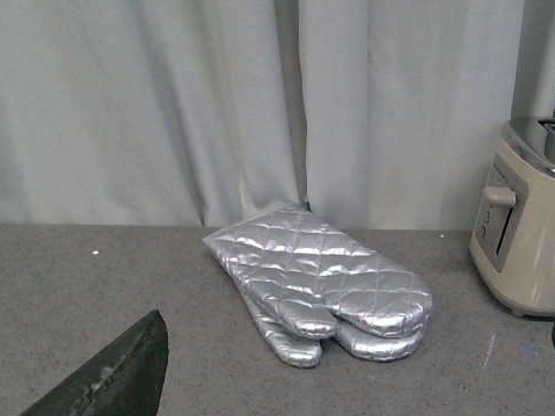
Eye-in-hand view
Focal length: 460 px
Does the surface at (192, 340) fall at a range of less than 200 millimeters from the camera? (Y/N)
N
From this vantage point, how far off is the surface at (406, 284)?
Estimated at 479 millimeters.
Roughly how much farther back than the surface at (198, 314) is the surface at (287, 150)?
Estimated 98 millimeters.
i need the depth for the surface at (322, 115)
Estimated at 574 millimeters.
how far away is the surface at (424, 86) from the camera in this shot
566 millimeters or so.
